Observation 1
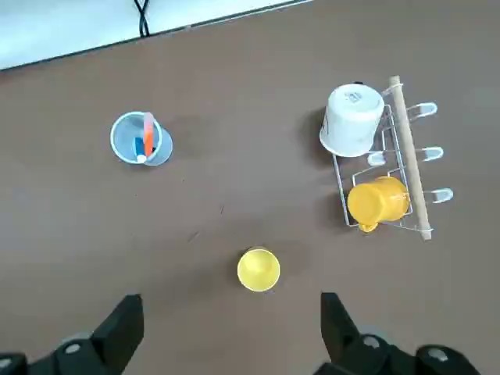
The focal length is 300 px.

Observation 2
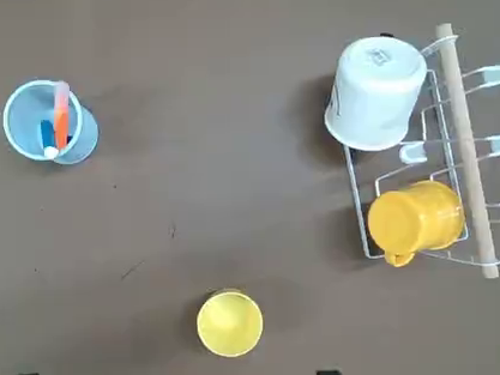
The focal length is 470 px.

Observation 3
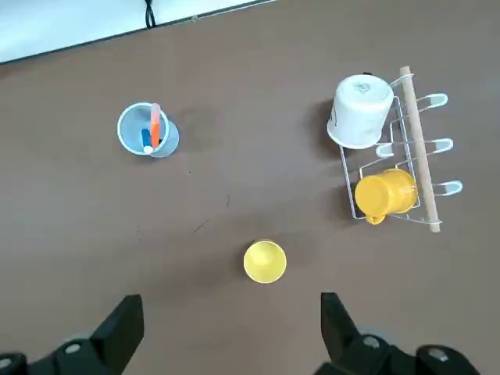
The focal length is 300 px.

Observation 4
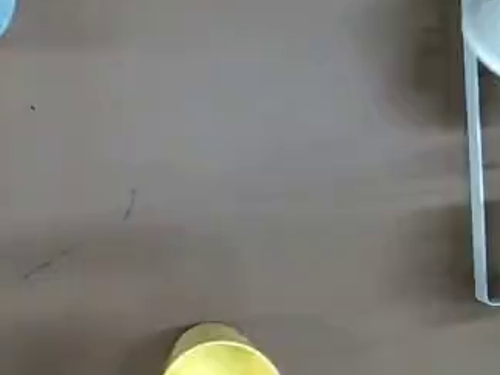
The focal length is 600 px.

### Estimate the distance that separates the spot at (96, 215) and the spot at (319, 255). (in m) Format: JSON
{"estimate_m": 0.162}

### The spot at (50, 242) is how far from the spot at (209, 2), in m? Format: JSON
{"estimate_m": 0.204}

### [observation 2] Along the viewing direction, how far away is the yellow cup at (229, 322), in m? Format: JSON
{"estimate_m": 0.572}

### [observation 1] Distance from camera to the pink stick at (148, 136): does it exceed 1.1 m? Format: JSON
{"estimate": false}

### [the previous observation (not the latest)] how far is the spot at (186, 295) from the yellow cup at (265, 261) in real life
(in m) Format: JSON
{"estimate_m": 0.188}

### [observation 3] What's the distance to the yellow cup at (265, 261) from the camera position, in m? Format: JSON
{"estimate_m": 0.580}

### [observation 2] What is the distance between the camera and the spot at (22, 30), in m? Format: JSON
{"estimate_m": 0.601}

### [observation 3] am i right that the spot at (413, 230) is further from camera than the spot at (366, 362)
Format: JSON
{"estimate": true}

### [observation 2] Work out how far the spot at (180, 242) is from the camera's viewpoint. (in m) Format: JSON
{"estimate_m": 0.610}

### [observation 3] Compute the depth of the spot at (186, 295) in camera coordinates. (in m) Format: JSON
{"estimate_m": 0.625}

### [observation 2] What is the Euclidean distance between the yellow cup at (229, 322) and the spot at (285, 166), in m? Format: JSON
{"estimate_m": 0.215}

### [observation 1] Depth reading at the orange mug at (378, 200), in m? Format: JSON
{"estimate_m": 0.458}

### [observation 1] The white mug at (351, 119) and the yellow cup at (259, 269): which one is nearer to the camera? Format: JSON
{"estimate": "white mug"}

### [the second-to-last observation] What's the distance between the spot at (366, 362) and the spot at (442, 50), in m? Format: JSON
{"estimate_m": 0.706}

